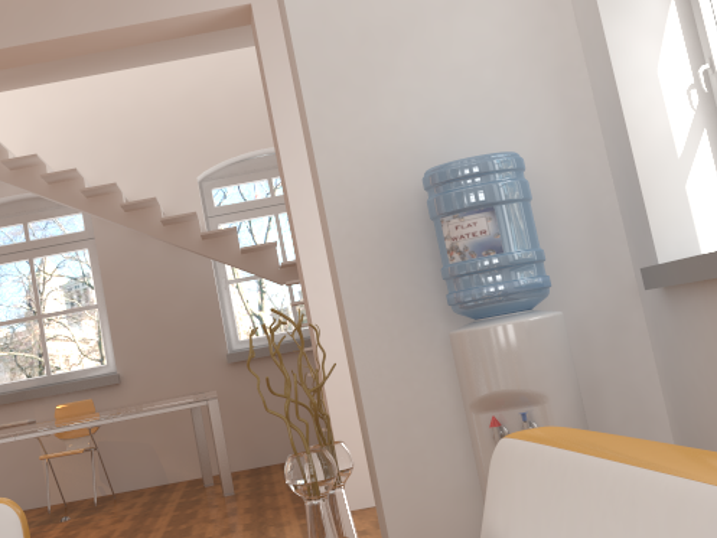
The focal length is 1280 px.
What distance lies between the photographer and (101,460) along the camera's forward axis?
34.4ft

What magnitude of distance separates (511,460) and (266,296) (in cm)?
1060

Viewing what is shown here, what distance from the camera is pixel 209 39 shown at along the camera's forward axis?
9.75 meters

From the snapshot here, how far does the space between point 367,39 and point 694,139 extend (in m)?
1.28

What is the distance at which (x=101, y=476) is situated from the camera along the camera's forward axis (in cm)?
1111

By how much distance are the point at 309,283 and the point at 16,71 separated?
3498 mm

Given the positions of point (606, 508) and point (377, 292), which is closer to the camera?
point (606, 508)

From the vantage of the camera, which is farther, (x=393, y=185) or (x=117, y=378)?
(x=117, y=378)

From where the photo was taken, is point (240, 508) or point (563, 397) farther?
point (240, 508)

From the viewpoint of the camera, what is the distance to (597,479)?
2.29 m

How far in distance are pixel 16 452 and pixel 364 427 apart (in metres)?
6.74

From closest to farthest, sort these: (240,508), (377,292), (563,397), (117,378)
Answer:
(563,397), (377,292), (240,508), (117,378)

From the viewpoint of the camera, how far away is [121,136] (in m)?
11.3

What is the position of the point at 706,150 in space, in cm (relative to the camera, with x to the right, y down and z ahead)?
(126, -44, 482)

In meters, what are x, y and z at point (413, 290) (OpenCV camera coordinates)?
(0.21, 0.08, 5.00)

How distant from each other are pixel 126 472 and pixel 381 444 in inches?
261

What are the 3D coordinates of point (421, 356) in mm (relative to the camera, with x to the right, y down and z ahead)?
(236, 331, 4983)

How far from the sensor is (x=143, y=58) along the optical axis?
9.91 m

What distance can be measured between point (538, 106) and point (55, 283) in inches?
357

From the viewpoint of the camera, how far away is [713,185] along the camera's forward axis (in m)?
4.81

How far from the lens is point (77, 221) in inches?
524

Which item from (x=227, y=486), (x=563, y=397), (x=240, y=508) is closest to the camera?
(x=563, y=397)

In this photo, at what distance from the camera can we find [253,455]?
36.9 feet
